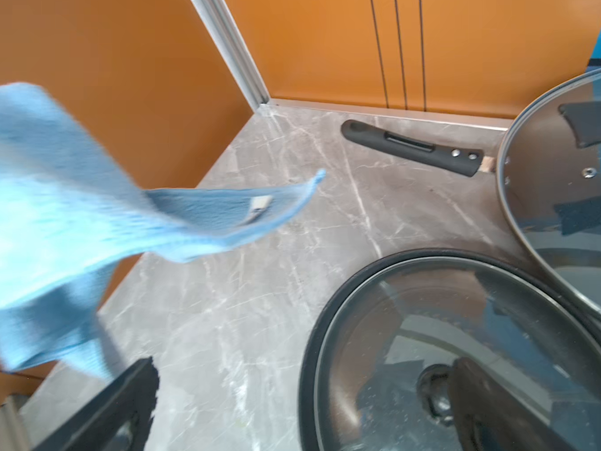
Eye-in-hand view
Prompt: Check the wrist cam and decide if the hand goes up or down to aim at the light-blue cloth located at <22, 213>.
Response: up

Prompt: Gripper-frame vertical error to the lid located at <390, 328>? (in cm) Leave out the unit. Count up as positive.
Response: -18.3

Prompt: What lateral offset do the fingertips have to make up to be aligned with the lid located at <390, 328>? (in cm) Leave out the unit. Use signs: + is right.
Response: +9.8

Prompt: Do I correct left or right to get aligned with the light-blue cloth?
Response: left

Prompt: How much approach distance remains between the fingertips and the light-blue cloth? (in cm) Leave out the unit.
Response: 1.9

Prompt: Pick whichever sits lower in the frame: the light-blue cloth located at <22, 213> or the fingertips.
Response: the fingertips

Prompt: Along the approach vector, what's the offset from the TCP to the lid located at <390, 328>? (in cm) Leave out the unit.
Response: 18.6

